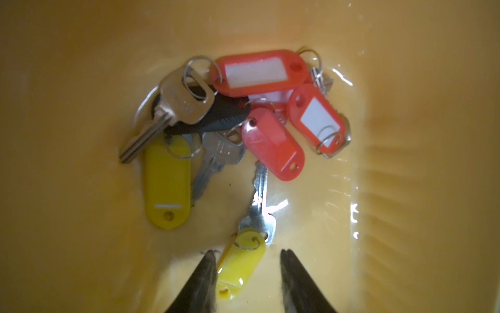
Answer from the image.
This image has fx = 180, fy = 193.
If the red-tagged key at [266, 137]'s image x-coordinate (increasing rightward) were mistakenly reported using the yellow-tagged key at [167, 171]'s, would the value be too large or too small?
too small
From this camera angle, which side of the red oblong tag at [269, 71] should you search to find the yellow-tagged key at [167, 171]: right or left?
left
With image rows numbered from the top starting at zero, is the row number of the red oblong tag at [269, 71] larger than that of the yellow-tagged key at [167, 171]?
no
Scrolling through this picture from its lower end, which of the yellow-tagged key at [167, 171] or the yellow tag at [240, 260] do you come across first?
the yellow tag
